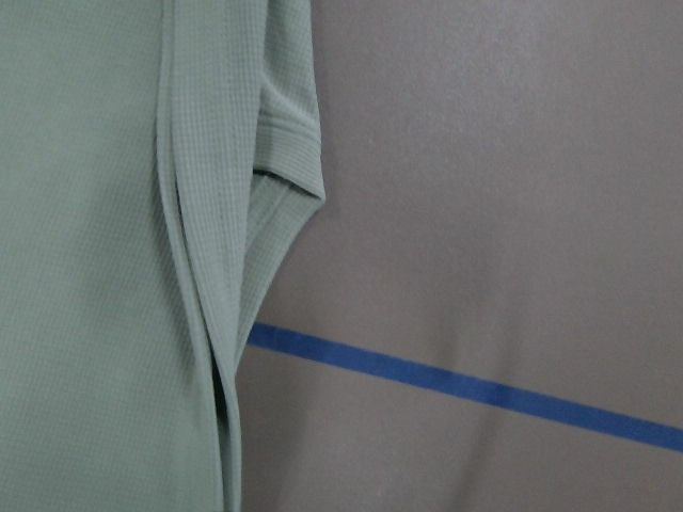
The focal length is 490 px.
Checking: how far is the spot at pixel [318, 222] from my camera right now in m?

0.202 m.

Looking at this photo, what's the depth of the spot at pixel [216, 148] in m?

0.189 m.

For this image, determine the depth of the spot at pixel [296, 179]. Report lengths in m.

0.196 m.

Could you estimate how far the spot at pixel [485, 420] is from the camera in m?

0.209 m.

